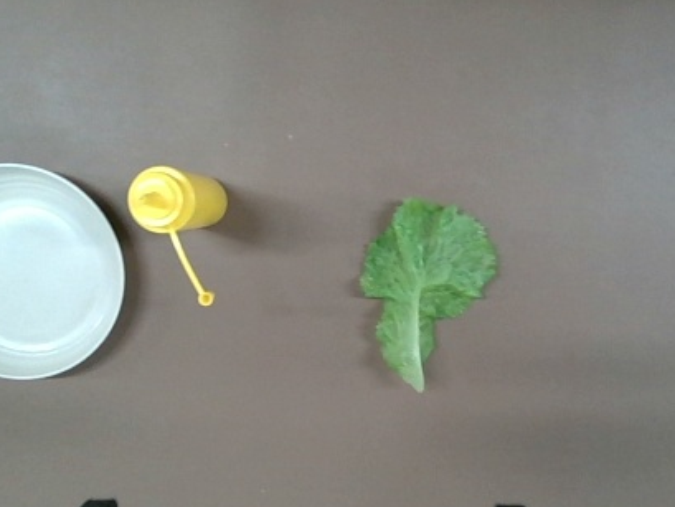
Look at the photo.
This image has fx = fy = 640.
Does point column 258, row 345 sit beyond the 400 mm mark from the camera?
yes

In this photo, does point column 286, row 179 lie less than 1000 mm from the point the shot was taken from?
yes

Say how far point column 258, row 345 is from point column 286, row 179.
Close to 160 mm.

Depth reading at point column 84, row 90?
Roughly 596 mm from the viewpoint.

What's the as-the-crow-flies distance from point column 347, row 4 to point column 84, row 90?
Somewhere around 251 mm.

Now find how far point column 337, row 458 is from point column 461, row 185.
Estimated: 289 mm.

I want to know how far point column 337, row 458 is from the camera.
I'd estimate 619 mm.

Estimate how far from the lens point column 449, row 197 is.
The camera is 597 mm from point column 449, row 197.

